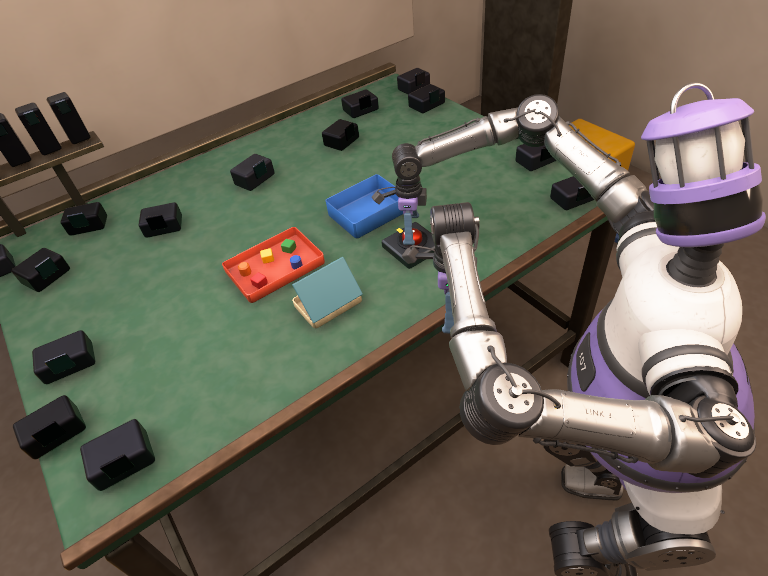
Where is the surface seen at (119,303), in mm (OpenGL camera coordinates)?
(-729, -43, -1472)

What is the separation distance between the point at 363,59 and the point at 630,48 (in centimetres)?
145.4

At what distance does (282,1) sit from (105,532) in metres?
1.94

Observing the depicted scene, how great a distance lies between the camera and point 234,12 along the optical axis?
202.6cm

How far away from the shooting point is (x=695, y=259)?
0.86m

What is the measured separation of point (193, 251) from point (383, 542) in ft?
3.71

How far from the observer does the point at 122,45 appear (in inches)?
73.35

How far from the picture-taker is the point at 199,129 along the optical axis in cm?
277.4

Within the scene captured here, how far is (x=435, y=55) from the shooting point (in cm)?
344.6

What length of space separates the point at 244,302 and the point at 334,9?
4.865 feet

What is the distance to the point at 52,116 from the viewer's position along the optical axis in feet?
6.08

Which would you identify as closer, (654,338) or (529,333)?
(654,338)

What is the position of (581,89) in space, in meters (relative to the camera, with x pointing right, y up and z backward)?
(1.167, 1.173, -3.157)

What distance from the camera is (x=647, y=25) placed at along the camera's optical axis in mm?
2661

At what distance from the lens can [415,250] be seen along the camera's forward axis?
39.36 inches

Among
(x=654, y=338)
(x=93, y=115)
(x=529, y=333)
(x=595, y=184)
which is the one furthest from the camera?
(x=529, y=333)

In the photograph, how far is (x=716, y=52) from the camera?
2.46m

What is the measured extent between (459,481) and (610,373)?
3.410 ft

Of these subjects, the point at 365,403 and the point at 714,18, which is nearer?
the point at 365,403

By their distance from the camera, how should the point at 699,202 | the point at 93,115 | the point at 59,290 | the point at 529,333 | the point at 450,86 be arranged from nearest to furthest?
the point at 699,202 < the point at 59,290 < the point at 93,115 < the point at 529,333 < the point at 450,86

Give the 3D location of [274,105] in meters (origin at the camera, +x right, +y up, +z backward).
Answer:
(-0.606, 1.010, -2.956)

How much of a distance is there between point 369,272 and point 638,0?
7.294ft
